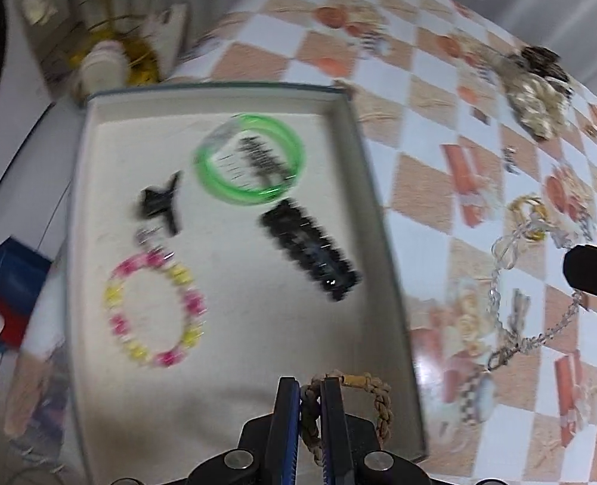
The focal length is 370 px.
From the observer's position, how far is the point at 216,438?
0.204m

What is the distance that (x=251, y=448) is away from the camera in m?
0.082

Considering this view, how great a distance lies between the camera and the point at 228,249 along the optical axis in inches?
9.90

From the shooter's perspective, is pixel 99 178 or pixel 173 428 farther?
pixel 99 178

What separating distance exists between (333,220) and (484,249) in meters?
0.152

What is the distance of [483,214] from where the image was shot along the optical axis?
1.082 ft

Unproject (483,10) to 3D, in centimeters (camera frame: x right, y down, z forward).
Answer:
(41.6, -56.2, 65.5)

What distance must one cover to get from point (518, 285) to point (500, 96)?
0.915 ft

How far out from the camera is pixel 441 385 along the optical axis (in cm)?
25.6

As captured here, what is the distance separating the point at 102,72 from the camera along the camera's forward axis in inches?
28.66

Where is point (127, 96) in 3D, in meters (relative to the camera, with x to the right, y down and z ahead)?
(-0.133, -0.119, 0.252)

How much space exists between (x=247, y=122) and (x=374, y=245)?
14.0cm

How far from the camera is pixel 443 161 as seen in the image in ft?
1.121

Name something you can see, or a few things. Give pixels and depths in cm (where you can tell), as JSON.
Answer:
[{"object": "braided tan bracelet", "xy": [369, 404]}, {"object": "tray", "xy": [212, 92], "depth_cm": 27.3}]

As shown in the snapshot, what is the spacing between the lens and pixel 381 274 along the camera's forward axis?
0.253m

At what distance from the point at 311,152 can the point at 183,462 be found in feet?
0.827

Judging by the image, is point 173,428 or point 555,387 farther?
point 555,387
